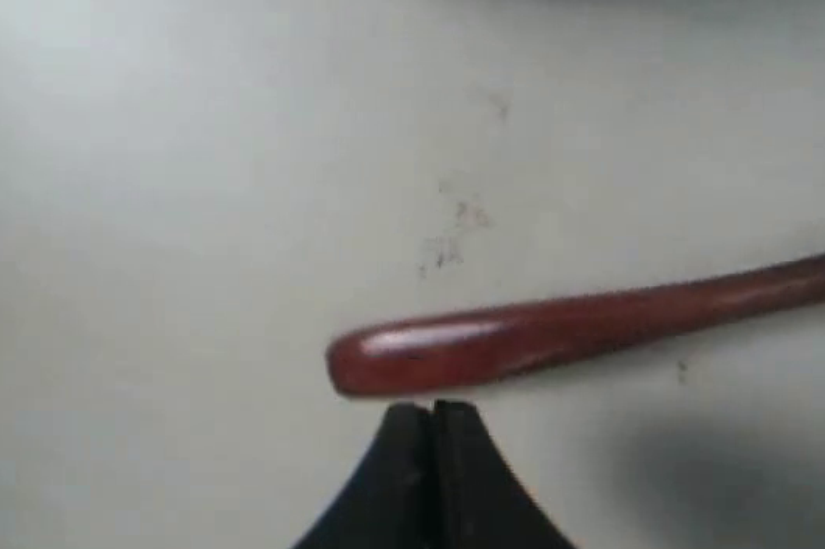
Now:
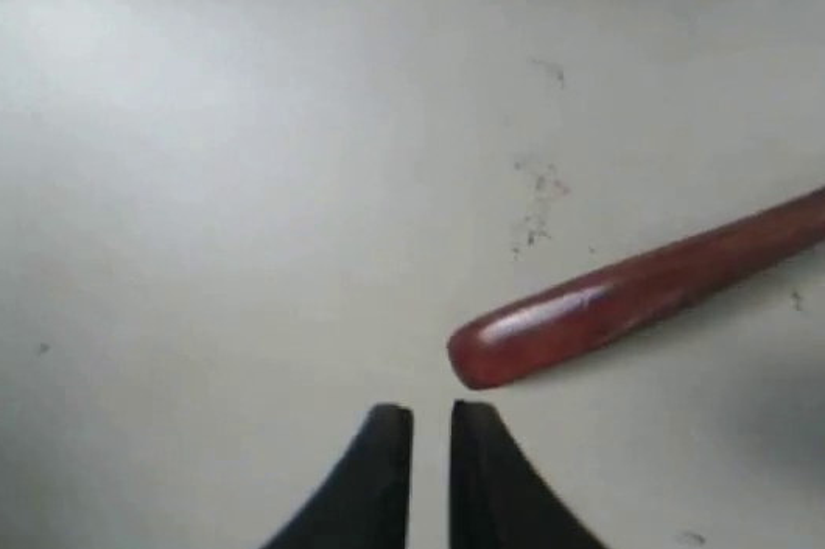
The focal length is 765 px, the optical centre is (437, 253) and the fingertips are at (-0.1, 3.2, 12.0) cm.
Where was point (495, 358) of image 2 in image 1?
[376, 371]
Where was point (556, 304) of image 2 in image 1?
[449, 330]
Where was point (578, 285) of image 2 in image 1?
[474, 317]
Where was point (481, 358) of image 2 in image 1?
[361, 368]
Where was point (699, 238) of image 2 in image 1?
[602, 294]
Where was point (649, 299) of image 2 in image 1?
[543, 344]
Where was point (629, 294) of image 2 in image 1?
[523, 336]
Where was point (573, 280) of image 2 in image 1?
[471, 311]
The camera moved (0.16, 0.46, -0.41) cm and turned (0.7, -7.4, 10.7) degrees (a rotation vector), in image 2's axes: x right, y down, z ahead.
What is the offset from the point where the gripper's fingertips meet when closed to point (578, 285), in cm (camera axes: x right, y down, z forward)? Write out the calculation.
In image 1: (474, 317)
Lens distortion: small
Corrected for the turn = (474, 317) rotated by (-0.7, 7.4, -10.7) degrees = (586, 310)
Shift in y = 310 - 285 = 25 px
Pixels from centre = 310 - 253 = 57 px
Depth = (focal length * move down - pixels from centre * move ahead) / shift = (765 * 0.46 - 57 * (-0.41)) / 25 = (351.9 - (-23.37)) / 25 = 375.27 / 25 = 15.0 cm
Right of the camera = (x - centre x) * depth / focal length = (578 - 437) * 15.0 / 765 = 2.8 cm
Down from the camera = (y - centre y) * depth / focal length = (285 - 253) * 15.0 / 765 = 0.6 cm
Offset = (right, down, depth) - fingertips = (2.8, 0.6, 15.0) - (-0.1, 3.2, 12.0) = (2.9, -2.6, 3.0) cm
If I closed now, would that point be between the fingertips? no
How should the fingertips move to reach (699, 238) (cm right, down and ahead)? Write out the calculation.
In image 1: (602, 294)
Lens distortion: small
Corrected for the turn = (602, 294) rotated by (-0.7, 7.4, -10.7) degrees = (714, 263)
Shift in y = 263 - 238 = 25 px
Pixels from centre = 263 - 253 = 10 px
Depth = (focal length * move down - pixels from centre * move ahead) / shift = (765 * 0.46 - 10 * (-0.41)) / 25 = (351.9 - (-4.1)) / 25 = 356 / 25 = 14.2 cm
Right of the camera = (x - centre x) * depth / focal length = (699 - 437) * 14.2 / 765 = 4.9 cm
Down from the camera = (y - centre y) * depth / focal length = (238 - 253) * 14.2 / 765 = -0.3 cm
Offset = (right, down, depth) - fingertips = (4.9, -0.3, 14.2) - (-0.1, 3.2, 12.0) = (5.0, -3.5, 2.2) cm
If I closed now, would that point be between the fingertips? no
